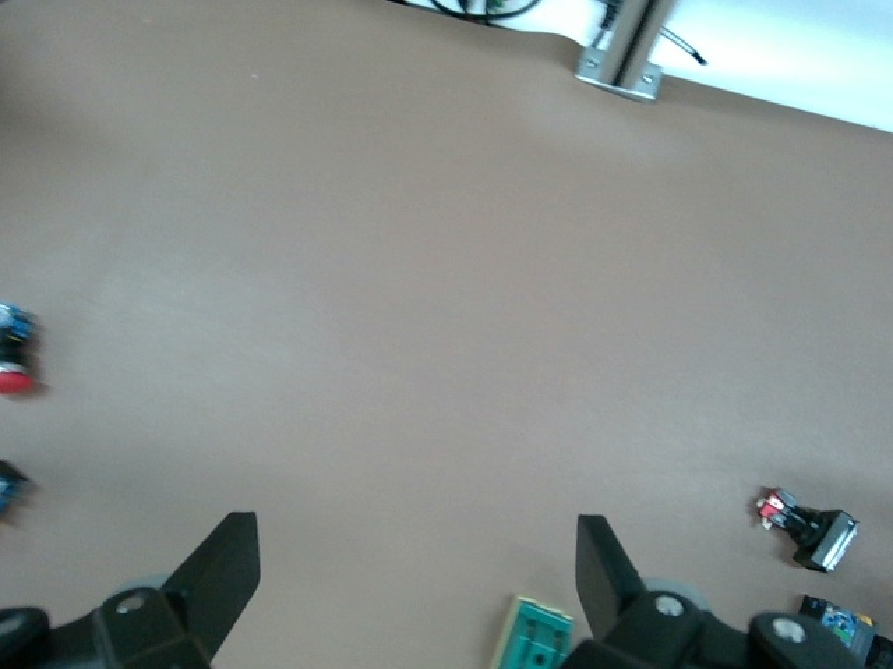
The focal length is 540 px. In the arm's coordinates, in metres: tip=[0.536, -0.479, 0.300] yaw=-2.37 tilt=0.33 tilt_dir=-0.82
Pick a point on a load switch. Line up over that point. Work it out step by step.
Load switch: pixel (537, 641)
Going straight down, the gripper lands at: (439, 498)
Offset right in the image ≈ 0.072 m
Offset up in the image ≈ -0.102 m
Image right, in the arm's axes = (cos(yaw), sin(yaw)) = (cos(-2.37), sin(-2.37)) = (-0.717, -0.697)
Image up, in the arm's axes = (-sin(yaw), cos(yaw)) = (0.697, -0.717)
Move = offset right × image right + offset up × image up = 0.072 × (-0.717, -0.697) + (-0.102) × (0.697, -0.717) = (-0.123, 0.023) m
Target = tip + move = (0.536, -0.479) + (-0.123, 0.023) = (0.413, -0.456) m
Distance to move = √((-0.123)² + 0.023²) = 0.125 m
Lined up before the move (within 0.02 m)? 0.125 ≥ 0.02, so no
